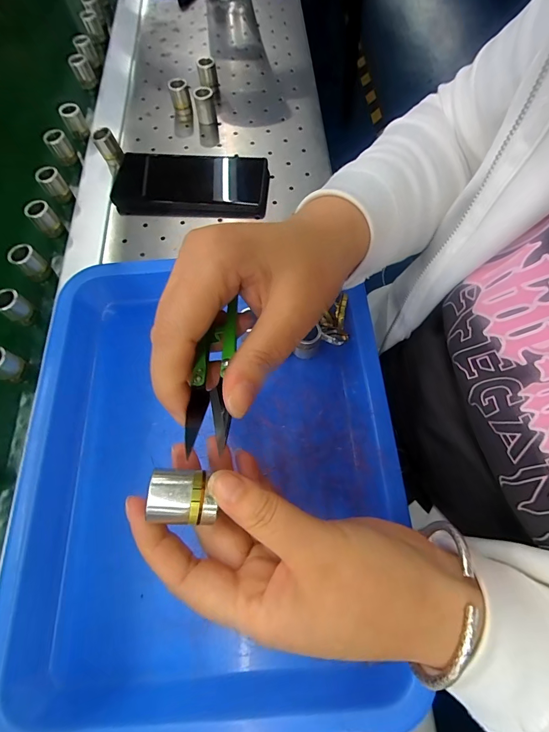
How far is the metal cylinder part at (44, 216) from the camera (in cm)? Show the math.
Opposite edges: (29, 202), (60, 236)
True span ~ 4.8 cm
Apparent span = sqrt((60 - 29)**2 + (236 - 202)**2) = 46 px
Focal length ~ 350 px
Depth = focal length * true span / apparent span = 350 * 4.8 / 46 = 36.5 cm
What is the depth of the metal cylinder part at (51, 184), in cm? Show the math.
Opposite edges: (41, 167), (66, 202)
True span ~ 4.8 cm
Apparent span = sqrt((66 - 41)**2 + (202 - 167)**2) = 43 px
Depth = focal length * true span / apparent span = 350 * 4.8 / 43 = 39.1 cm
